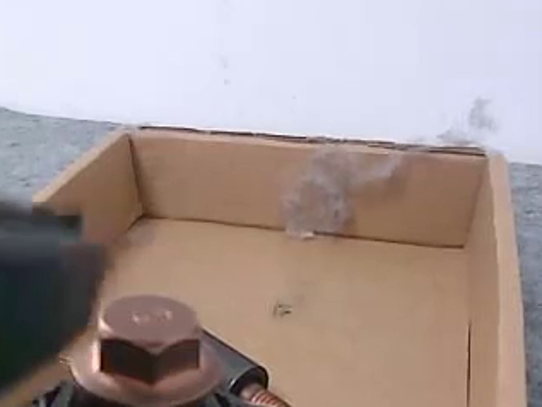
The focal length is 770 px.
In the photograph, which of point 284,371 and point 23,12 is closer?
point 284,371

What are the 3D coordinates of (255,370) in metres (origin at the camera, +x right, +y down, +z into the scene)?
(-0.004, 0.046, 0.211)

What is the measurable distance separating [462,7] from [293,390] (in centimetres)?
23.5

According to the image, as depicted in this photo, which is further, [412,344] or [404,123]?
[404,123]

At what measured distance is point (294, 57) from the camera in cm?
42.0

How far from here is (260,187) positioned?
1.043ft

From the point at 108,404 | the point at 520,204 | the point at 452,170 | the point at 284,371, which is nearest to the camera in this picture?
the point at 108,404

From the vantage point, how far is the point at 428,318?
0.268m

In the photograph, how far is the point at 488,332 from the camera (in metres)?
0.216

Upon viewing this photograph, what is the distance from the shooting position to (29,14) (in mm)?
447

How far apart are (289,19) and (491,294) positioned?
0.231m

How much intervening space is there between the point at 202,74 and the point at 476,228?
0.662 ft

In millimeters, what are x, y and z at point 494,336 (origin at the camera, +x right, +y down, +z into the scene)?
(57, 34, 202)

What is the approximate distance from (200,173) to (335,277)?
7.3 centimetres

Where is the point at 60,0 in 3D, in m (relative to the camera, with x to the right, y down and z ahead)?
(-0.121, -0.116, 0.439)

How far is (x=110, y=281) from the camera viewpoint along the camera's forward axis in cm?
28.8

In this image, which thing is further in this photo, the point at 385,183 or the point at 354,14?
the point at 354,14

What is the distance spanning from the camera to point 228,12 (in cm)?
41.9

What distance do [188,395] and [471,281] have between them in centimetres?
19.1

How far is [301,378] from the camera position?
0.781 ft

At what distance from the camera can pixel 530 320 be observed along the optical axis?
0.899ft

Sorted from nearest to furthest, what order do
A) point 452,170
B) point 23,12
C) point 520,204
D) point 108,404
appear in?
point 108,404 → point 452,170 → point 520,204 → point 23,12

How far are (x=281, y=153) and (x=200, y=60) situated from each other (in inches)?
5.64
